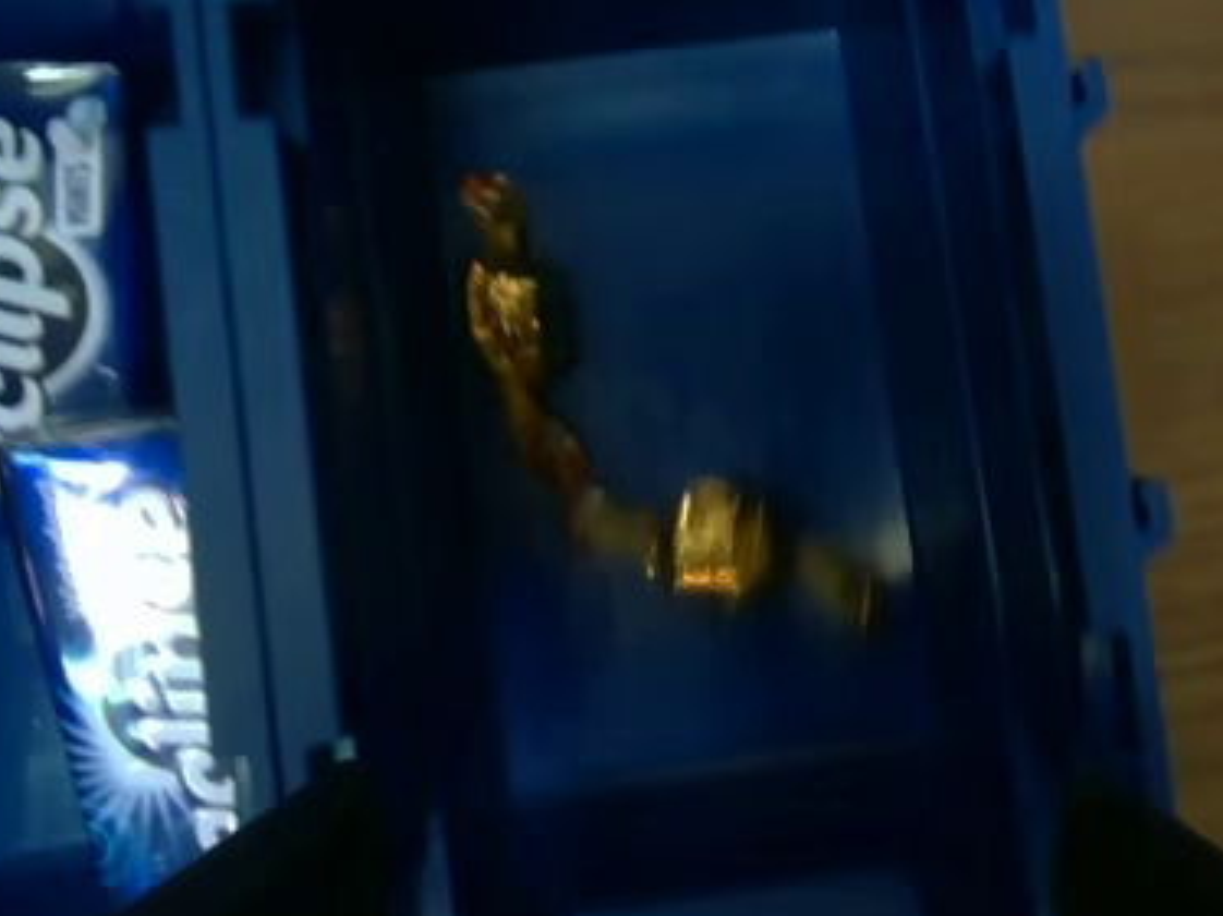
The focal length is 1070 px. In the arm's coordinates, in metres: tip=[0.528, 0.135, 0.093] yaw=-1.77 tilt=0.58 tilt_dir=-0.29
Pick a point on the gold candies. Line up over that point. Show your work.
Gold candies: at (717, 541)
Spot straight below the gripper: (700, 648)
Offset right in the picture ≈ 0.002 m
Offset up in the picture ≈ 0.020 m
Picture right, in the arm's axes = (cos(yaw), sin(yaw)) = (cos(-1.77), sin(-1.77)) = (-0.198, -0.980)
Picture up, in the arm's axes = (-sin(yaw), cos(yaw)) = (0.980, -0.198)
Move = offset right × picture right + offset up × picture up = 0.002 × (-0.198, -0.980) + 0.020 × (0.980, -0.198) = (0.019, -0.006) m
New position = tip + move = (0.528, 0.135) + (0.019, -0.006) = (0.547, 0.129) m
Distance to move = √(0.019² + (-0.006)²) = 0.01992 m
Lined up to begin with (within 0.02 m)? 0.01992 < 0.02, so yes
